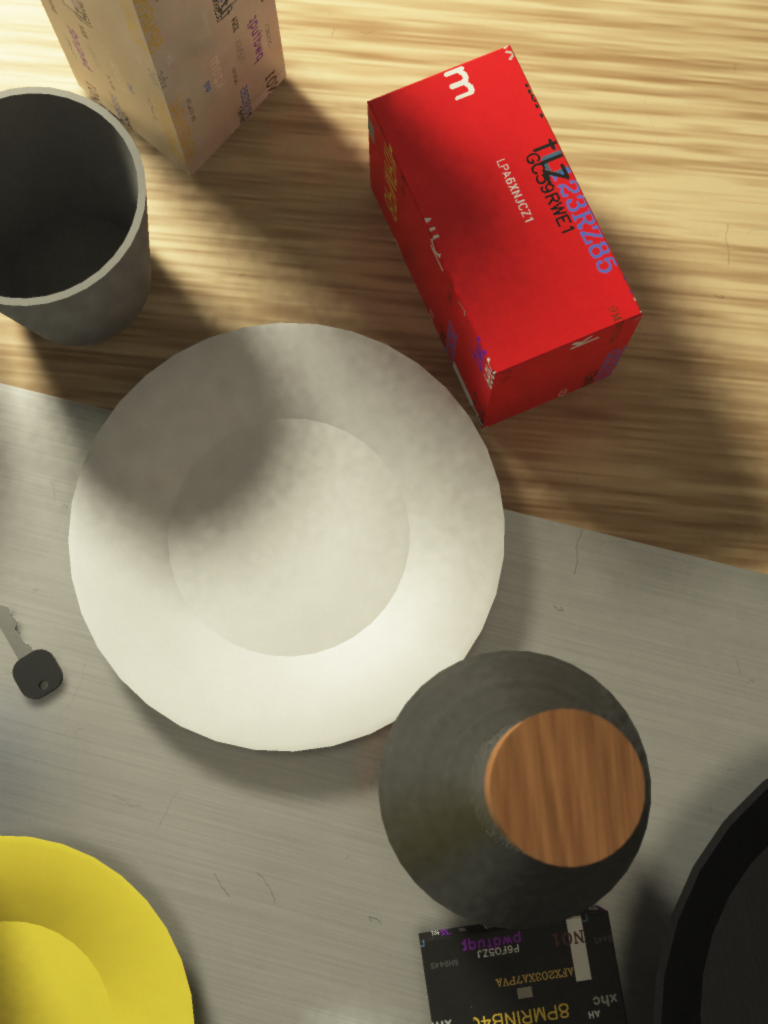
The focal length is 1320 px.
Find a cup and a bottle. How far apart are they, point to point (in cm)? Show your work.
Cup: pixel (70, 218), depth ≈ 59.9 cm
Bottle: pixel (530, 786), depth ≈ 25.6 cm
Offset in the image plane ≈ 25.2 cm
Depth offset = 59.9 - 25.6 = 34.3 cm
Distance = √(offset in the image plane² + depth offset²) = √(25.2² + 34.3²) = 42.6 cm
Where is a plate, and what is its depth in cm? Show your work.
Position in the image: (285, 536)
Edges: (121, 679), (447, 391)
Size in the image = √((447 - 121)² + (679 - 391)²) = 435 px
Physical size ≈ 18.3 cm
Distance = focal length · physical size / size in the image = 1320 · 18.3 / 435 = 55.5 cm
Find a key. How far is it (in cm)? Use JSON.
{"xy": [30, 661], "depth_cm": 56.0}
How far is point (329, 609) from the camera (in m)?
0.562
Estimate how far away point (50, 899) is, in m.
0.533
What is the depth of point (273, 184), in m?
0.606
